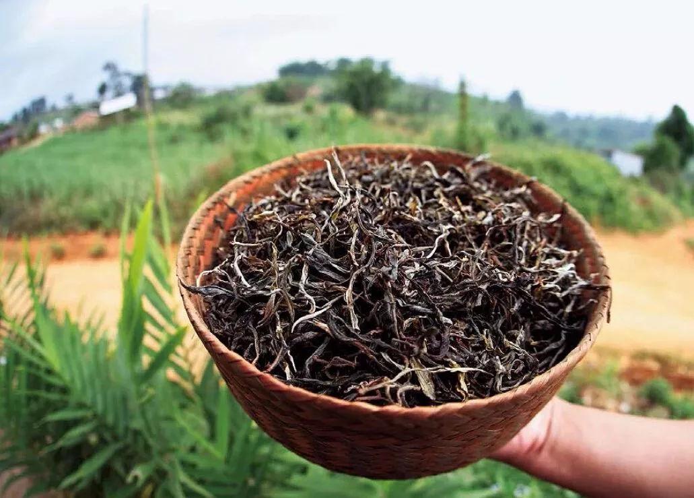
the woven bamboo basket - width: 9.5 inches
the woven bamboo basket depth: 23.0 inches
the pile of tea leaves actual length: 10.5 inches
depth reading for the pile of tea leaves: 25.6 inches
